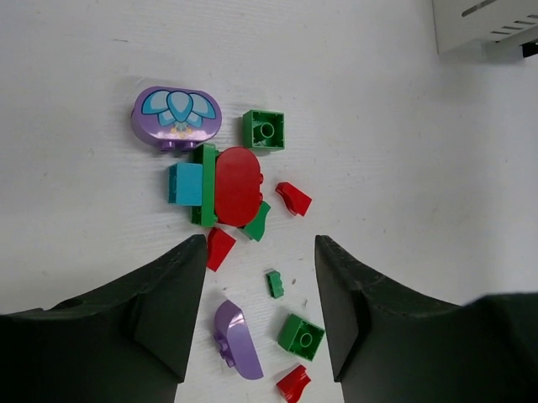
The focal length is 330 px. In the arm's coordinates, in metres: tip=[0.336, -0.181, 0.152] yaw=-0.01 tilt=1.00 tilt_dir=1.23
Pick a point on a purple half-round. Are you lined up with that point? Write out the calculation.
Purple half-round: pixel (171, 117)
Where the gripper would land if lowered straight down: (188, 231)
Offset right in the picture ≈ -0.021 m
Offset up in the picture ≈ 0.083 m
Picture right, in the arm's axes = (cos(yaw), sin(yaw)) = (cos(-0.01), sin(-0.01)) = (1.000, -0.010)
Picture up, in the arm's axes = (-sin(yaw), cos(yaw)) = (0.010, 1.000)
Move = offset right × picture right + offset up × picture up = -0.021 × (1.000, -0.010) + 0.083 × (0.010, 1.000) = (-0.020, 0.083) m
New position = tip + move = (0.336, -0.181) + (-0.020, 0.083) = (0.316, -0.098) m
Distance to move = √((-0.020)² + 0.083²) = 0.085 m
Lined up (within 0.02 m)? 0.085 ≥ 0.02, so no
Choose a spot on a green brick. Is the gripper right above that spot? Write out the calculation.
Green brick: pixel (273, 276)
Where the gripper would land if lowered straight down: (188, 231)
Offset right in the picture ≈ 0.077 m
Offset up in the picture ≈ -0.044 m
Picture right, in the arm's axes = (cos(yaw), sin(yaw)) = (cos(-0.01), sin(-0.01)) = (1.000, -0.010)
Picture up, in the arm's axes = (-sin(yaw), cos(yaw)) = (0.010, 1.000)
Move = offset right × picture right + offset up × picture up = 0.077 × (1.000, -0.010) + (-0.044) × (0.010, 1.000) = (0.077, -0.045) m
New position = tip + move = (0.336, -0.181) + (0.077, -0.045) = (0.413, -0.226) m
Distance to move = √(0.077² + (-0.045)²) = 0.089 m
Lined up (within 0.02 m)? 0.089 ≥ 0.02, so no
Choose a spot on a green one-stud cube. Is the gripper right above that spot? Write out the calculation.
Green one-stud cube: pixel (299, 337)
Where the gripper would land if lowered straight down: (188, 231)
Offset right in the picture ≈ 0.099 m
Offset up in the picture ≈ -0.101 m
Picture right, in the arm's axes = (cos(yaw), sin(yaw)) = (cos(-0.01), sin(-0.01)) = (1.000, -0.010)
Picture up, in the arm's axes = (-sin(yaw), cos(yaw)) = (0.010, 1.000)
Move = offset right × picture right + offset up × picture up = 0.099 × (1.000, -0.010) + (-0.101) × (0.010, 1.000) = (0.098, -0.102) m
New position = tip + move = (0.336, -0.181) + (0.098, -0.102) = (0.434, -0.283) m
Distance to move = √(0.098² + (-0.102)²) = 0.141 m
Lined up (within 0.02 m)? 0.141 ≥ 0.02, so no
